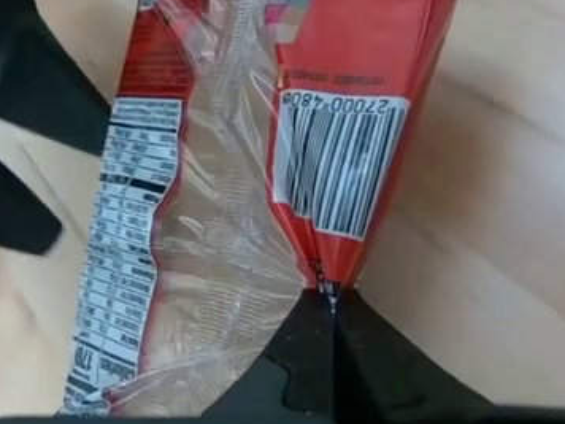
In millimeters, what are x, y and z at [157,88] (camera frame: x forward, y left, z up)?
(141, 34, 34)

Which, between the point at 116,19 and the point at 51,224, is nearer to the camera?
the point at 51,224

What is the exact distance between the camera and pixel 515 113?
13.7cm

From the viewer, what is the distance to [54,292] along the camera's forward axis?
0.225 metres

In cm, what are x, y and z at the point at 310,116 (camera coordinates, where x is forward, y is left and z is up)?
(11.4, -0.6, 2.1)

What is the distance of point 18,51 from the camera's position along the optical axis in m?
0.172

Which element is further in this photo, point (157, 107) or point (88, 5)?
point (88, 5)

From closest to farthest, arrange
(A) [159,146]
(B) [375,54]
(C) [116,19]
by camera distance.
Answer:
(B) [375,54], (A) [159,146], (C) [116,19]

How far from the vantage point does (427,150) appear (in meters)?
0.148

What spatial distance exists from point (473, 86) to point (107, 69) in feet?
0.558

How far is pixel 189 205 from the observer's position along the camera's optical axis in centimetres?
13.0

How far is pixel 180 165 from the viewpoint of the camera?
13.3cm

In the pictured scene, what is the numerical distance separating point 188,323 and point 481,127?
9.3 cm

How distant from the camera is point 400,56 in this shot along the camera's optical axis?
0.352ft

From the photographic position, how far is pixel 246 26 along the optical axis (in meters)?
0.129

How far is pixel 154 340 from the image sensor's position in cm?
12.9

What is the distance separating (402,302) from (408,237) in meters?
0.018

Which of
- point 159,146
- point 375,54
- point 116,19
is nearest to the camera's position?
point 375,54

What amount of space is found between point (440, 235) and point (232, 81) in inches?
2.67

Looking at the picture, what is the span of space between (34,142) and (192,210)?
6.83 inches

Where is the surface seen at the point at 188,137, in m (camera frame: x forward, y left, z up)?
(0.133, 0.024, 0.019)

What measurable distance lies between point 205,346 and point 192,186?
4.0cm

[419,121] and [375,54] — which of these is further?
[419,121]
